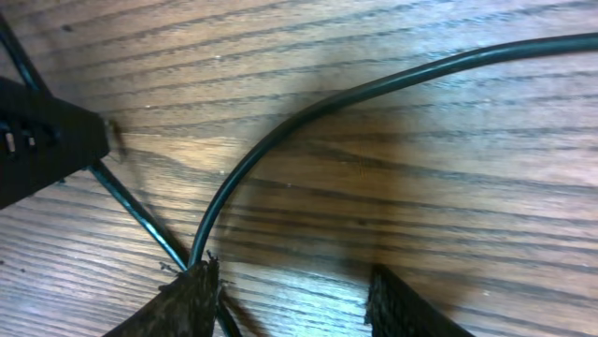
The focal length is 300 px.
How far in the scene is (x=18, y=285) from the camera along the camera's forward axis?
0.139 meters

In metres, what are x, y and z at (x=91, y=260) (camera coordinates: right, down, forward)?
(-0.086, 0.039, 0.126)

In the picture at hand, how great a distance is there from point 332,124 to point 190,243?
68 millimetres

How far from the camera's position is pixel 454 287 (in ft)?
0.302

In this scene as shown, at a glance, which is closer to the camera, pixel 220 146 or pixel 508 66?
pixel 508 66

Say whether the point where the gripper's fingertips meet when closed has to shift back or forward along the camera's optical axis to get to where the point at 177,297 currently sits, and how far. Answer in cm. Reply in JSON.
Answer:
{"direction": "back", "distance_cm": 2.7}

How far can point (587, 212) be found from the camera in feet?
0.266

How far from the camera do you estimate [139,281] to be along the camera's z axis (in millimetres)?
121

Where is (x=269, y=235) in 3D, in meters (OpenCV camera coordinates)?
(-0.009, 0.024, 0.105)

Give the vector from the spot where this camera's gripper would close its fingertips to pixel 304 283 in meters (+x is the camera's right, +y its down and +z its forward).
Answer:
(0.003, 0.005, 0.009)

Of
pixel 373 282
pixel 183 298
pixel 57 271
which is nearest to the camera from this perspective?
pixel 183 298

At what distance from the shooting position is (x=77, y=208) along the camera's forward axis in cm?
12.4

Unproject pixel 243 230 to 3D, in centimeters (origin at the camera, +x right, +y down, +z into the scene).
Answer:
(-1.9, 2.2, 10.7)

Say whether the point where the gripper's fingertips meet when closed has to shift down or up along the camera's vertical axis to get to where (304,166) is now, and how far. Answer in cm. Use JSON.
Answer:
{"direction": "up", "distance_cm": 3.5}

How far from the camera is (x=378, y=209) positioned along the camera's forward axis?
0.094 meters

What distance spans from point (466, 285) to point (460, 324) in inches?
0.52

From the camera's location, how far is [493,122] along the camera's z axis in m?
0.084

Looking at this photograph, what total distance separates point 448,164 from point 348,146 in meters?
0.029

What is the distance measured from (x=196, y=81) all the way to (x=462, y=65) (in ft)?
0.270

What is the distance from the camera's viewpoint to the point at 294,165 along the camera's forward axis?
9.9 centimetres

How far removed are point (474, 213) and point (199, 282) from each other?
0.079 metres

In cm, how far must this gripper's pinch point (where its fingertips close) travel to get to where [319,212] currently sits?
2.2

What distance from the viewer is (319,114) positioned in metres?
0.094

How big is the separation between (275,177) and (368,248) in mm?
38

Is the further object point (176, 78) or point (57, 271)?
point (57, 271)

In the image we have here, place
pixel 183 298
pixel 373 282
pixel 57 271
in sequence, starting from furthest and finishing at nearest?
pixel 57 271, pixel 373 282, pixel 183 298

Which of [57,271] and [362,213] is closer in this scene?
[362,213]
